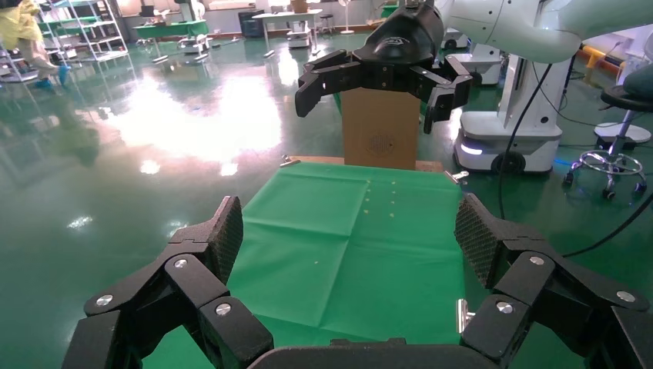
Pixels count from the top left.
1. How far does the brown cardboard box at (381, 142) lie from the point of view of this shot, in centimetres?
207.2 centimetres
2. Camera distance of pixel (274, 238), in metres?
0.886 metres
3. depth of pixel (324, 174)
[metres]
1.159 metres
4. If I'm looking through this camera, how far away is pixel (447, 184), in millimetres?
1104 millimetres
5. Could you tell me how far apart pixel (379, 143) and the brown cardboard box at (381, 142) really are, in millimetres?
15 millimetres
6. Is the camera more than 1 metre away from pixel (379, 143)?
yes
